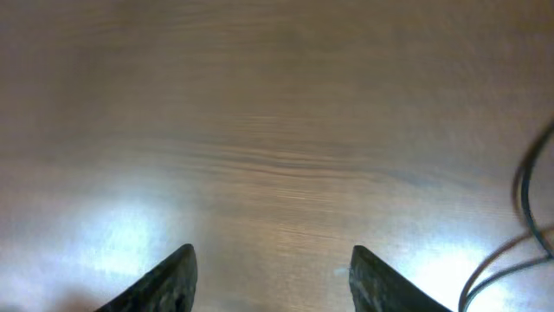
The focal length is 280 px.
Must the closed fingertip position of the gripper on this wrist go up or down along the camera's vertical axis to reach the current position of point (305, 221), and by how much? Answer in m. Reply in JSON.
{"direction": "down", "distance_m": 0.047}

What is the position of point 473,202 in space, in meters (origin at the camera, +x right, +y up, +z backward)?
(0.212, -0.050, -0.295)

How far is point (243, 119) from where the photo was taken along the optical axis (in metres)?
0.352

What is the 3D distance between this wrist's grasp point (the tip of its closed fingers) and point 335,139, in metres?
0.247

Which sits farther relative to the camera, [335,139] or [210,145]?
[210,145]

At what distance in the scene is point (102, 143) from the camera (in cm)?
41.7

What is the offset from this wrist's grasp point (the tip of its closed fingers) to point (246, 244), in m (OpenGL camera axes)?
(-0.037, -0.085, -0.279)

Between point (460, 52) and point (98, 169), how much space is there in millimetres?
495

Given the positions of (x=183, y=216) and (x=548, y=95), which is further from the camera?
(x=183, y=216)

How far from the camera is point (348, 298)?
346mm

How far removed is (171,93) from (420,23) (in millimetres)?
305

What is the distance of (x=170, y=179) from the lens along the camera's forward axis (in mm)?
392

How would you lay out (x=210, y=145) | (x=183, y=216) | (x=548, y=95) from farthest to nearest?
(x=183, y=216), (x=210, y=145), (x=548, y=95)

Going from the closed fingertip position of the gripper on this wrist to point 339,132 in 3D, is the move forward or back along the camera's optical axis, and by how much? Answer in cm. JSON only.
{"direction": "forward", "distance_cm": 22.8}

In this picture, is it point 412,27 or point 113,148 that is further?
point 113,148

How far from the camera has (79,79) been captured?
41.3 cm

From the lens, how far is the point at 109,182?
1.386ft

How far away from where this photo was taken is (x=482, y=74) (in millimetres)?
279

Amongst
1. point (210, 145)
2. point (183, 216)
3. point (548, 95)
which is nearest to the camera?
point (548, 95)

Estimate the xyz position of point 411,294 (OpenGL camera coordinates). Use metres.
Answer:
(0.030, -0.031, -0.061)

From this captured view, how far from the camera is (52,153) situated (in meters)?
0.446

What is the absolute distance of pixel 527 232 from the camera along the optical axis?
28.6 centimetres

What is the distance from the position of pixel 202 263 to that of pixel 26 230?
0.342 meters

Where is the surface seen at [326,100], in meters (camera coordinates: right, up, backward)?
(0.060, 0.063, -0.323)

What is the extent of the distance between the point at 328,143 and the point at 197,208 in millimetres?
199

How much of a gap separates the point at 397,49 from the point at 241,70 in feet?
0.583

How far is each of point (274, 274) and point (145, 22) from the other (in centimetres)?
37.5
